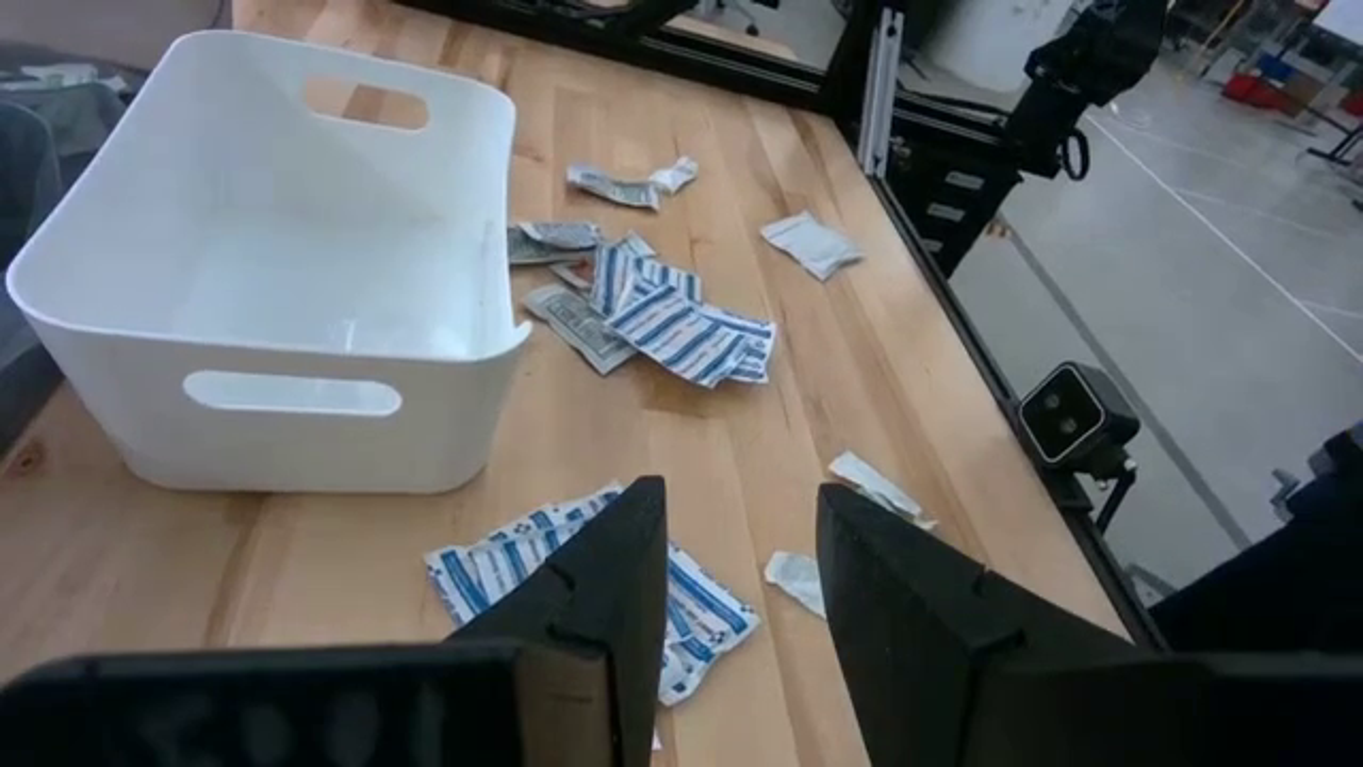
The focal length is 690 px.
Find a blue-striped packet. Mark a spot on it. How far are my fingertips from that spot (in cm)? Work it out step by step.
Where the fingertips would meet: pixel (751, 510), depth ≈ 11.0 cm
Blue-striped packet: pixel (665, 327), depth ≈ 36.1 cm
Forward = object depth − fingertip depth = 36.1 − 11.0 = 25.1 cm
Right of the fingertips ≈ -2.1 cm
Down from the fingertips ≈ -5.2 cm
Straight-line distance = √(forward² + right² + down²) = √(25.1² + (-2.1)² + (-5.2)²) = 25.7 cm
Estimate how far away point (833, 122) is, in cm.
67.9
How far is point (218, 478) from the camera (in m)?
0.232
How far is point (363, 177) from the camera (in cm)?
34.7
